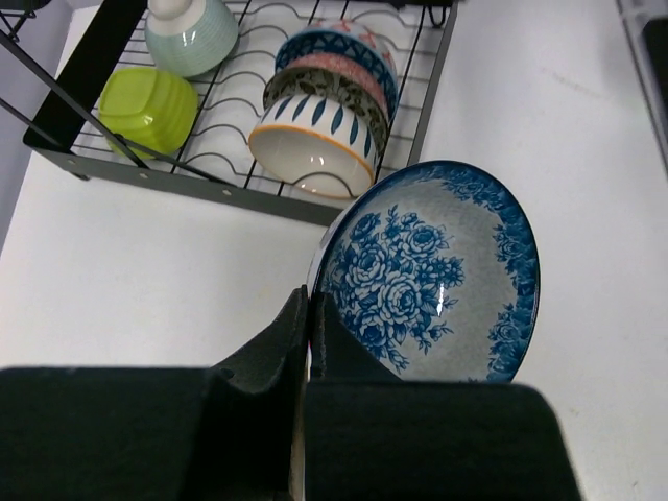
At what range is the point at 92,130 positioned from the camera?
48.1cm

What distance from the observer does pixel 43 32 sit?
547 mm

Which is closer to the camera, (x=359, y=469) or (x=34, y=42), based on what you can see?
(x=359, y=469)

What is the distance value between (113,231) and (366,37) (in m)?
0.333

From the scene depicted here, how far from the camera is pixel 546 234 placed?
1.188 feet

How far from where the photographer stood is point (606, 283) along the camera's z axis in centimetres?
34.0

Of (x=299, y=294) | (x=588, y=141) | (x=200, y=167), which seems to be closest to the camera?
(x=299, y=294)

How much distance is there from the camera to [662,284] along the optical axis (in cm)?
33.2

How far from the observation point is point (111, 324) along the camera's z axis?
41.3cm

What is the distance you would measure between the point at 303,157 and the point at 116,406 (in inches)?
14.48

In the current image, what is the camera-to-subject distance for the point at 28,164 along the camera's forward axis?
50.7 cm

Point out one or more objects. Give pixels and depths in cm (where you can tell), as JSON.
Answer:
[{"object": "pale teal cup", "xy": [191, 34], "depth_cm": 44.2}, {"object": "blue-and-white floral bowl", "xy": [428, 277], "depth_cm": 19.9}, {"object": "black wire dish rack", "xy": [209, 186]}, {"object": "lime-green container", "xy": [148, 108], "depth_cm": 40.9}]

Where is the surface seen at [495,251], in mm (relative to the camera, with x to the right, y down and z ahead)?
(77, -1, 193)

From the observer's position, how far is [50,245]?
459 millimetres

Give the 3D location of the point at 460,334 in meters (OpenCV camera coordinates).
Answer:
(0.063, 0.040, 0.199)

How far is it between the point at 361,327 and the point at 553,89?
0.365 m

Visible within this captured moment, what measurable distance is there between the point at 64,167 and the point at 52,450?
522 mm

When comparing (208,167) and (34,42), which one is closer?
(208,167)
